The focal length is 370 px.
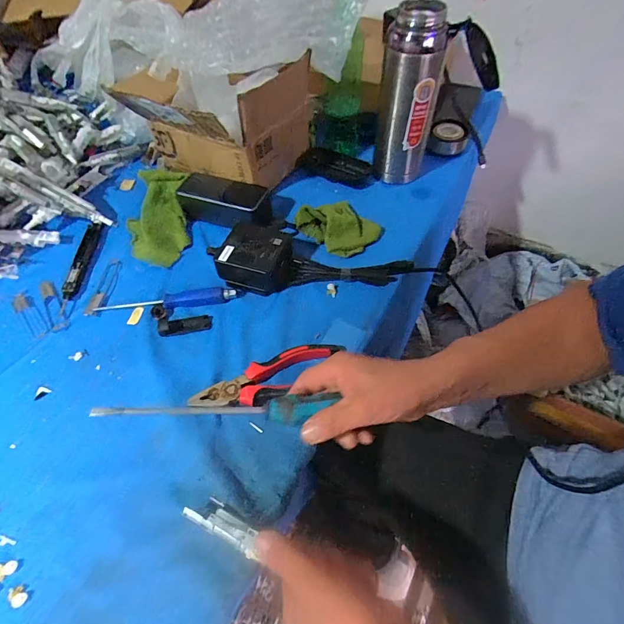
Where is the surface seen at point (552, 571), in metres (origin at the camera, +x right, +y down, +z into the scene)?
(0.207, 0.223, 0.320)

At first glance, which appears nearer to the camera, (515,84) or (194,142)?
(194,142)

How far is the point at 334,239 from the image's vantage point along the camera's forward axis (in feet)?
1.678

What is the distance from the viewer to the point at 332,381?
13.10 inches

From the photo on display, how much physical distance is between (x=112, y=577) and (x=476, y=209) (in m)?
0.983

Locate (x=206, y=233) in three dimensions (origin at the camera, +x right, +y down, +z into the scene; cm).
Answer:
(-15.5, -11.5, 54.6)

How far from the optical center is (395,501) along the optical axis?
18.94 inches

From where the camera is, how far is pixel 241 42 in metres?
0.486

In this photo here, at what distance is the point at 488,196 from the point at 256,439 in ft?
2.768

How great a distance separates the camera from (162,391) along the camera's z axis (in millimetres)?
415

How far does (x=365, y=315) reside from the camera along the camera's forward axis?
1.492ft

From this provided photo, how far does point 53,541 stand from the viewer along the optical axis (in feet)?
1.101

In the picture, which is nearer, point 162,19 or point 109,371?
point 109,371

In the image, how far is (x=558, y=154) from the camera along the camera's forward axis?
77.8 centimetres

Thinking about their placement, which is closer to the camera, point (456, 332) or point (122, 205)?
point (122, 205)

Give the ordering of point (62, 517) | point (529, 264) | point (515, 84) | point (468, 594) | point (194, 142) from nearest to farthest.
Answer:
point (62, 517)
point (468, 594)
point (194, 142)
point (515, 84)
point (529, 264)

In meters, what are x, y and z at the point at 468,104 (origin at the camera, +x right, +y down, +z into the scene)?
(0.321, -0.426, 0.765)

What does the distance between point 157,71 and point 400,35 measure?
1.263 feet

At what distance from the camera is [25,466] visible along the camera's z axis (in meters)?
0.375

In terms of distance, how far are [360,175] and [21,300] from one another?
0.515 m

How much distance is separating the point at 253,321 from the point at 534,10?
772mm

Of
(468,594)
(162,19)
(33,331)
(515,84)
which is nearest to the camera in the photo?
(468,594)

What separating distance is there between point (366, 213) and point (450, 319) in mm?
553
